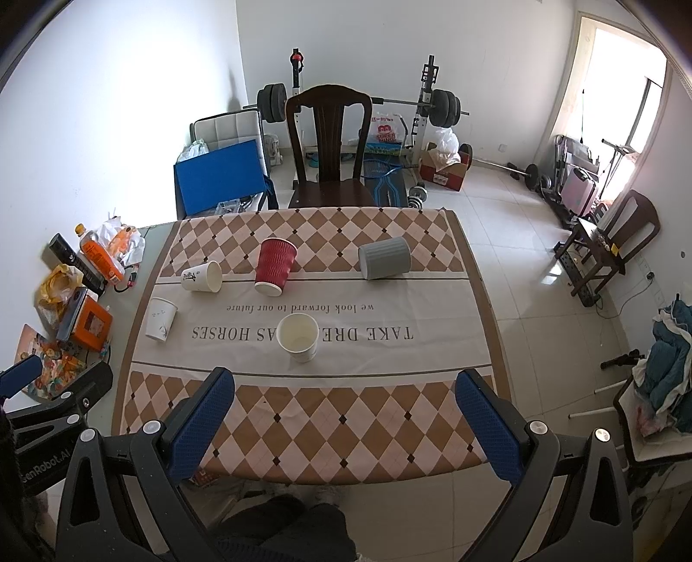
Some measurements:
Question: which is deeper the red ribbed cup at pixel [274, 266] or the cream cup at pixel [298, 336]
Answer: The red ribbed cup

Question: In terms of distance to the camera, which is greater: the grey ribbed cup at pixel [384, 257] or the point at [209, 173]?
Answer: The point at [209, 173]

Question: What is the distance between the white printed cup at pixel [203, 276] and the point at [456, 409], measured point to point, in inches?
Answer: ~23.8 inches

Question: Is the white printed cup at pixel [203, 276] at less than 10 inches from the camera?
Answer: No

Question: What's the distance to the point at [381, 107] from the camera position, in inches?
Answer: ~73.6 inches

